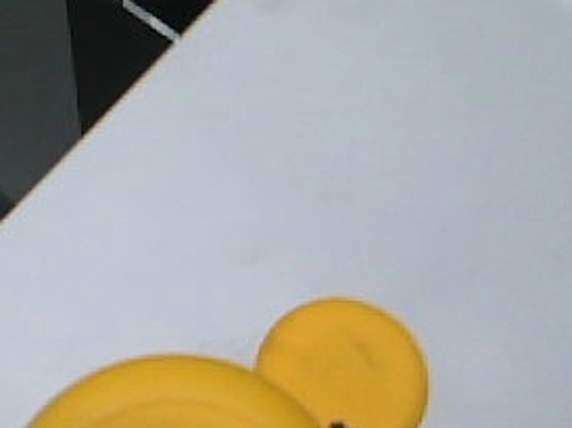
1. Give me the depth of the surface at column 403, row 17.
366 millimeters.
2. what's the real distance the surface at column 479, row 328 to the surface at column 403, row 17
115 millimeters.
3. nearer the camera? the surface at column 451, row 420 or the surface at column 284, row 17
The surface at column 451, row 420.
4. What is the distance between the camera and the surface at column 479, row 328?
316 millimeters.
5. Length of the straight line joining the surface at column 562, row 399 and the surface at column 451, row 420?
33 millimeters.
